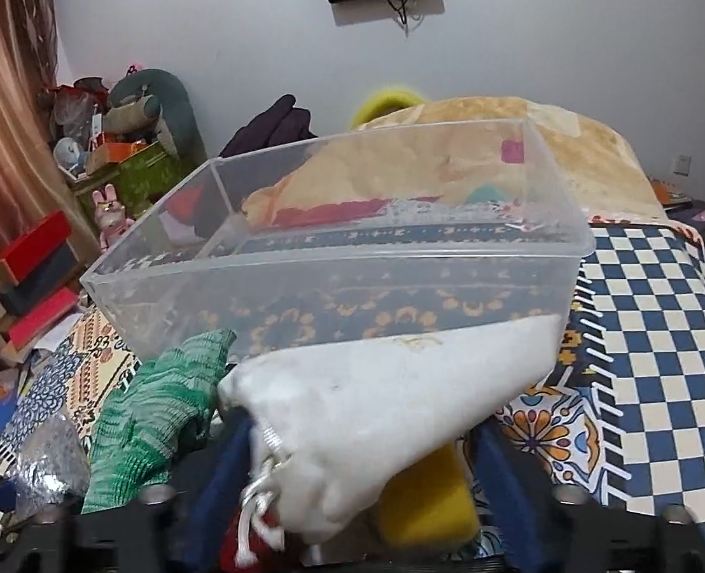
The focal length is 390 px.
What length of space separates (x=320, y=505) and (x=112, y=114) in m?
2.038

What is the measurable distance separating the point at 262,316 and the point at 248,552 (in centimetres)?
11.3

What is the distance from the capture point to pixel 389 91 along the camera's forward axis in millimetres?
1438

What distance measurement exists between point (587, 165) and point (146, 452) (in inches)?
30.24

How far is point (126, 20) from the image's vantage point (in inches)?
53.92

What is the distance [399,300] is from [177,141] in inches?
68.71

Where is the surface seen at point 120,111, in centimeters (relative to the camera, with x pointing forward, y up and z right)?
(149.9, 85.1, -109.3)

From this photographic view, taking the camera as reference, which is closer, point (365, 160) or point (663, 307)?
point (663, 307)

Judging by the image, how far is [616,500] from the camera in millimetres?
110

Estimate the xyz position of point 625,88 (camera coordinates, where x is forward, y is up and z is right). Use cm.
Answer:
(113.4, 81.8, 106.6)

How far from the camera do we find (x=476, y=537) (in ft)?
0.374

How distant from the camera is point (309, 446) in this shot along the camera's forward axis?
9.2 cm

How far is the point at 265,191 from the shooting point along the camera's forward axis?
1.035 feet

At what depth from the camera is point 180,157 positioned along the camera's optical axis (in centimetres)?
161.3

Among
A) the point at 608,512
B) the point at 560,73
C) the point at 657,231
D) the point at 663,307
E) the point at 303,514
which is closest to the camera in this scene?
the point at 608,512

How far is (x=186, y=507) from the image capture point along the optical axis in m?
0.067

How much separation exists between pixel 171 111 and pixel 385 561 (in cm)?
186.0

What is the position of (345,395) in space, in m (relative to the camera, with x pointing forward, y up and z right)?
(0.101, -0.029, -0.002)

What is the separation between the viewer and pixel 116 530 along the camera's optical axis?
5.7 centimetres

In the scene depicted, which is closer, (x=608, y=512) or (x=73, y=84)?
(x=608, y=512)

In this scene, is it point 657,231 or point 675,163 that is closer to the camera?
point 657,231

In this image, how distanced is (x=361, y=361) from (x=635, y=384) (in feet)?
0.449

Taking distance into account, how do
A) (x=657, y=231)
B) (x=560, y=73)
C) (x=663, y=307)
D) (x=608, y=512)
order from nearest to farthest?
(x=608, y=512)
(x=663, y=307)
(x=657, y=231)
(x=560, y=73)
